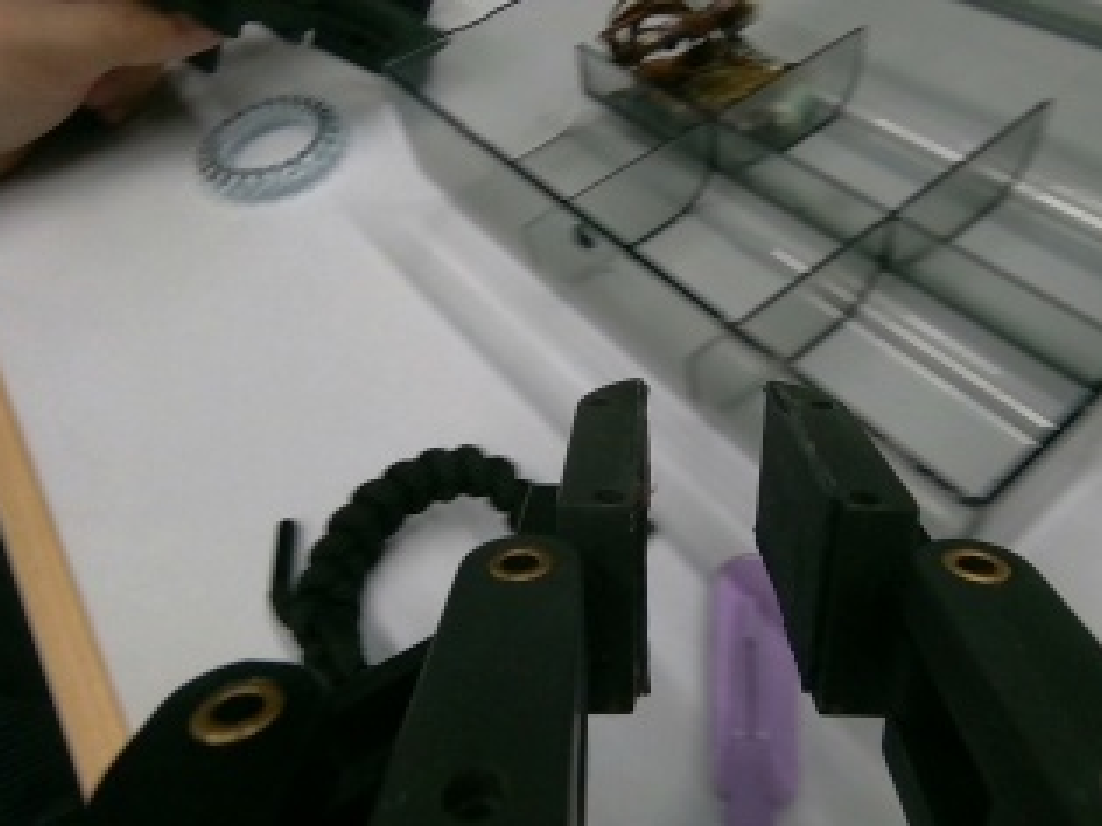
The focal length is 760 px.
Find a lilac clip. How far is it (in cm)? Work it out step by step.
Location: (746, 691)
Edges: (711, 698), (795, 698)
Size in the image = 795 - 711 = 84 px
Actual size ~ 1.5 cm
Distance = focal length * actual size / size in the image = 760 * 1.5 / 84 = 13.6 cm
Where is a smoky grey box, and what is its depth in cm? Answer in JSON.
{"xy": [953, 330], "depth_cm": 17.8}
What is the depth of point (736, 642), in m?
0.137
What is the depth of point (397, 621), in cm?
15.2
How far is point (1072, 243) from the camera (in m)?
0.190
